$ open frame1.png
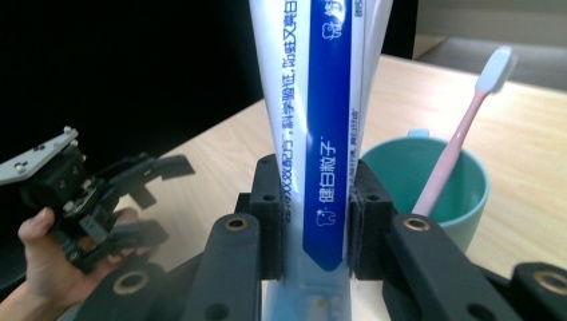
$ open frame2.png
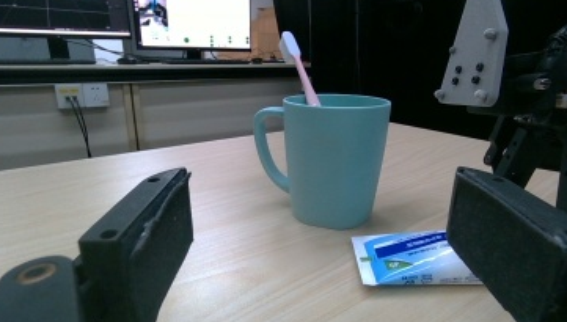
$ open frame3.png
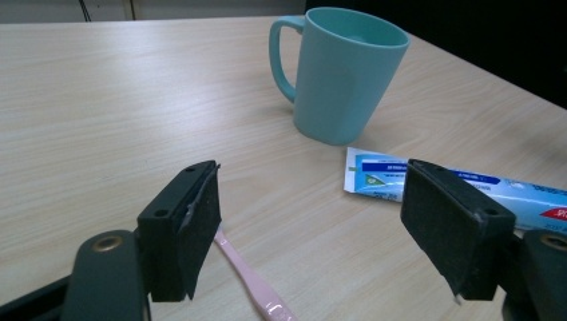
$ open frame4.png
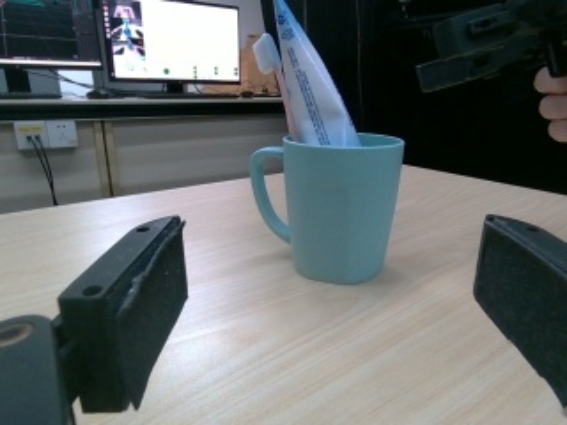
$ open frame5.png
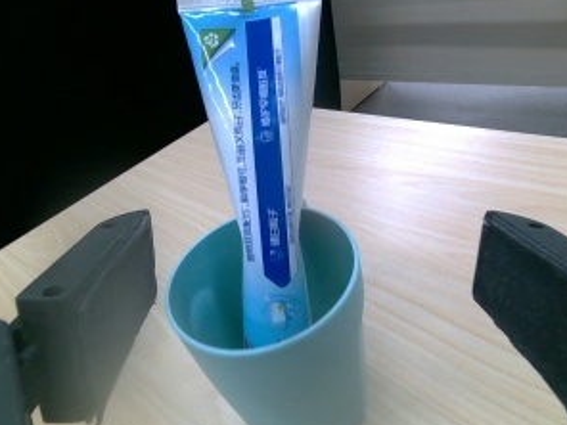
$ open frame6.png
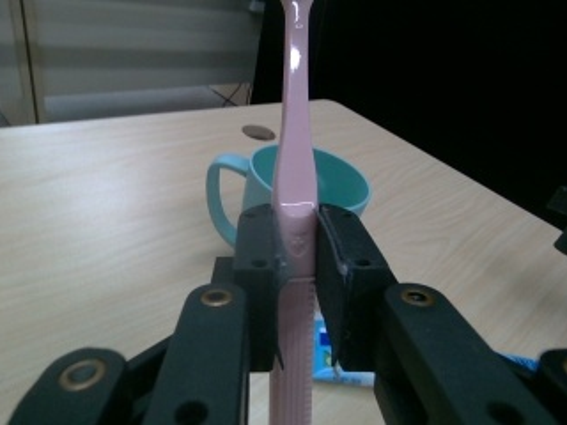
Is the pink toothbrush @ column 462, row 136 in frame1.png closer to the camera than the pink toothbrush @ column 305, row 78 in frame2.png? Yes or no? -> yes
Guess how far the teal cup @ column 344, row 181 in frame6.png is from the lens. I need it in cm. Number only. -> 29.7
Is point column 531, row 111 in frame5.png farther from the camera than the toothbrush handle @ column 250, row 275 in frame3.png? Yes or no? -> yes
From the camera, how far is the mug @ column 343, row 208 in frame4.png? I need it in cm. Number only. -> 25.8
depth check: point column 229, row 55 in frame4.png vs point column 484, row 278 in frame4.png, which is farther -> point column 229, row 55 in frame4.png
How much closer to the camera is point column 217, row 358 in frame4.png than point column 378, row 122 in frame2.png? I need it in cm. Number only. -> 4.6
